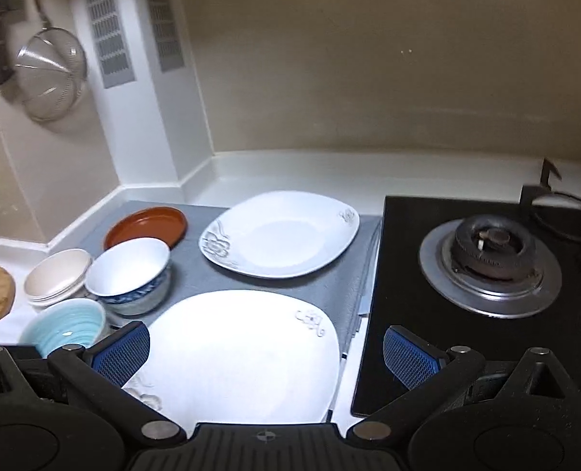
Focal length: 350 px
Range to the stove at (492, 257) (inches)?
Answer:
14.7 inches.
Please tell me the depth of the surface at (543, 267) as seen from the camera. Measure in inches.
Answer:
15.1 inches.
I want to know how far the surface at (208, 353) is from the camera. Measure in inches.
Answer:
13.9 inches.
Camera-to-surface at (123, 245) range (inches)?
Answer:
18.0 inches.
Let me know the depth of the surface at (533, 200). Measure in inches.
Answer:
18.9 inches.
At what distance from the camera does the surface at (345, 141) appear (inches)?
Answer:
26.1 inches.
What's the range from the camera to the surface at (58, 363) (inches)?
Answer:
2.8 inches.
